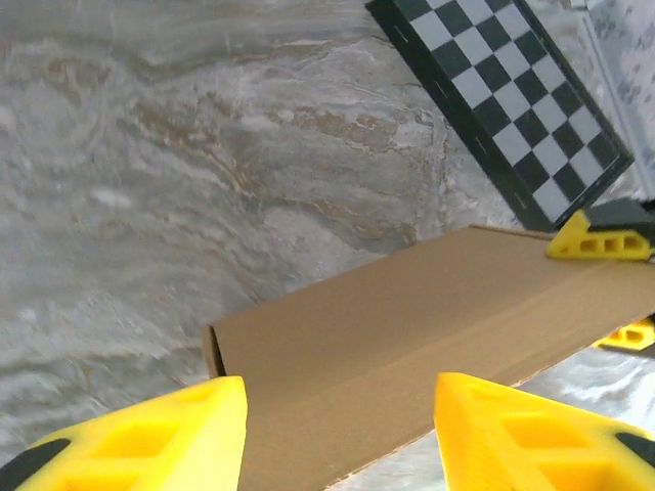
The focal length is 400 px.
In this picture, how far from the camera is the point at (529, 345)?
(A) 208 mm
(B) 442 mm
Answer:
A
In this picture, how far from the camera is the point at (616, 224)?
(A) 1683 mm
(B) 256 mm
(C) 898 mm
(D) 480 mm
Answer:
B
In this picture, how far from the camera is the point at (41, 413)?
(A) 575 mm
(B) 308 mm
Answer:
B
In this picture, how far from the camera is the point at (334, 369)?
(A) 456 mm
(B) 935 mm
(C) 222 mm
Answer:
C
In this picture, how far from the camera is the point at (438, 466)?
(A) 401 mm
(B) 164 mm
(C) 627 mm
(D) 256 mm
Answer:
A
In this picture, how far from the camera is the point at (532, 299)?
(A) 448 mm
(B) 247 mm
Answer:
B
